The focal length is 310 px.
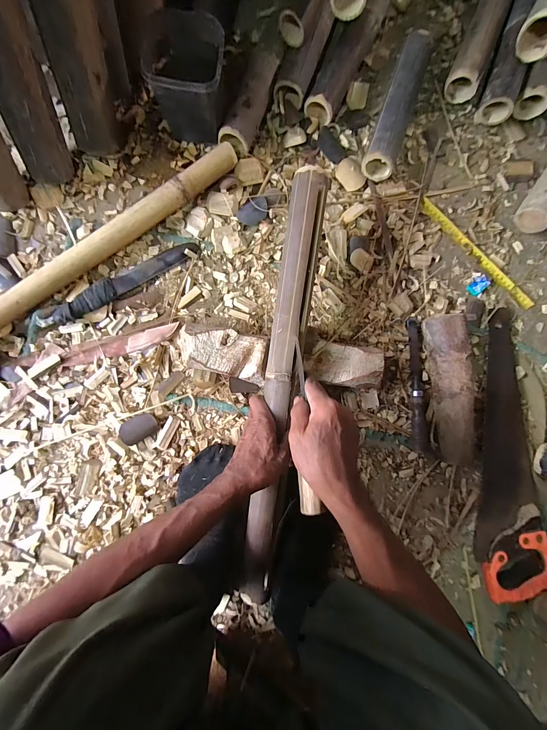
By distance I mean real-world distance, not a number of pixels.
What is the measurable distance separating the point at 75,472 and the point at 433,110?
36.55 inches

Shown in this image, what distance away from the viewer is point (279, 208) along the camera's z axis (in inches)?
21.64

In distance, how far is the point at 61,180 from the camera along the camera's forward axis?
518 millimetres

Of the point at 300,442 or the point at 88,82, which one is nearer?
the point at 300,442

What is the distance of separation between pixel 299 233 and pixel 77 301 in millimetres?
373

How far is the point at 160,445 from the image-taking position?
51.6 centimetres

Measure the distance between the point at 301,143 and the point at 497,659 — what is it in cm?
97.6

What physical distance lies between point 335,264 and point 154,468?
1.560 feet

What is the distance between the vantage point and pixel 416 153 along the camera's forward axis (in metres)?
0.590

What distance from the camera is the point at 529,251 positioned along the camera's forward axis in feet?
1.953

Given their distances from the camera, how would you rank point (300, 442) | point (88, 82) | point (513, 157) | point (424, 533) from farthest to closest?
point (513, 157)
point (424, 533)
point (88, 82)
point (300, 442)

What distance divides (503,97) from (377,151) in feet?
0.832

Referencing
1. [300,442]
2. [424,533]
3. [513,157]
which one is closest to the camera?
[300,442]

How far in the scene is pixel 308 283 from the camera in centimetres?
45.8

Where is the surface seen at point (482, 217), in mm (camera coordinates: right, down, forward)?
(401, -284, 588)

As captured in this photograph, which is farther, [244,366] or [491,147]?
[491,147]

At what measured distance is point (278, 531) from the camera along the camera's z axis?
0.471 metres

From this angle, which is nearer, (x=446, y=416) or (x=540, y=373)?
(x=446, y=416)

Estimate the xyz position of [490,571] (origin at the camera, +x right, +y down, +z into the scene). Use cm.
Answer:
(37.1, 35.4, 52.4)

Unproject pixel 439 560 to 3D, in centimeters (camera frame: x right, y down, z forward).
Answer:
(29.2, 34.3, 53.7)

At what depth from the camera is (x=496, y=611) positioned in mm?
535

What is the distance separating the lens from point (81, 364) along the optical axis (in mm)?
517

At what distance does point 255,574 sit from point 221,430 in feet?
0.741
